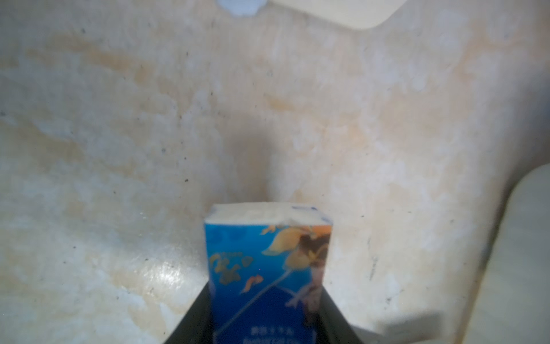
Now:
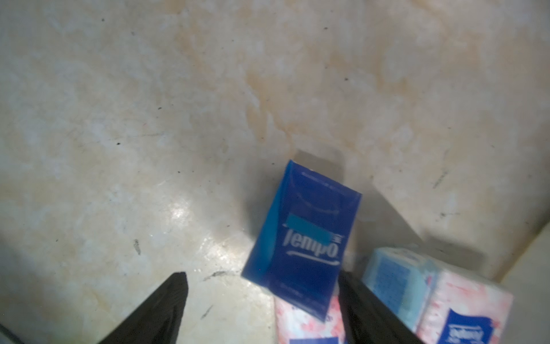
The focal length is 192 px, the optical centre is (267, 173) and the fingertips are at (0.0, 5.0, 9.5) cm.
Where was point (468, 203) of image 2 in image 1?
[407, 275]
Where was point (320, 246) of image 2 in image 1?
out of view
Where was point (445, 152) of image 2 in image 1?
[368, 241]
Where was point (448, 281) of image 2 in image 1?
out of view
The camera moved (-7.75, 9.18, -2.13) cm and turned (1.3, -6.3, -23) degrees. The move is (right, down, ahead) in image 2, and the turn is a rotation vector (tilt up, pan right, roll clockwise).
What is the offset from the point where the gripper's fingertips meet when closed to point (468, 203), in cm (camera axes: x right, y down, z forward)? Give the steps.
Same point in image 1: (407, 275)
Lens distortion: small
Without the rotation = (407, 275) rotated by (-1.3, 6.3, 23) degrees = (385, 345)
Shift in y = 345 - 203 = 142 px
Pixels from centre = 345 - 173 = 172 px
Depth = (focal length × move down - pixels from centre × move ahead) / shift = (192 × 9.18 - 172 × (-2.13)) / 142 = (1762.56 - (-366.36)) / 142 = 2128.92 / 142 = 15.0 cm
Right of the camera ≈ 15.8 cm
Down from the camera ≈ 2.2 cm
Offset = (right, down, depth) - fingertips = (15.8, 2.2, 15.0) - (0.0, 5.0, 9.5) = (15.8, -2.8, 5.5) cm
Between the fingers? no
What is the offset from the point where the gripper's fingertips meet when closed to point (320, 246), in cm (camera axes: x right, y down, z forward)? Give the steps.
Same point in image 1: out of view, so can't triangulate
Estimated depth ≈ 11.3 cm
Right of the camera ≈ 3.1 cm
Down from the camera ≈ 4.0 cm
Offset = (right, down, depth) - fingertips = (3.1, 4.0, 11.3) - (0.0, 5.0, 9.5) = (3.1, -1.0, 1.8) cm
Between the fingers? no
